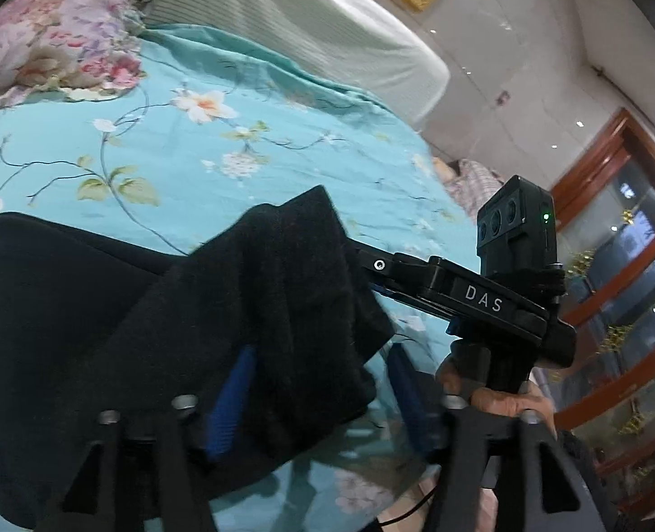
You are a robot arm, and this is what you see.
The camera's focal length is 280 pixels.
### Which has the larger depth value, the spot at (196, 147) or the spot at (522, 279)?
The spot at (196, 147).

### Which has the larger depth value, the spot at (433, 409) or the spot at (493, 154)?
The spot at (493, 154).

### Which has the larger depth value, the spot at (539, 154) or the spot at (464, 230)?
The spot at (539, 154).

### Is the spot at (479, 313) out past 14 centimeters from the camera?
No.

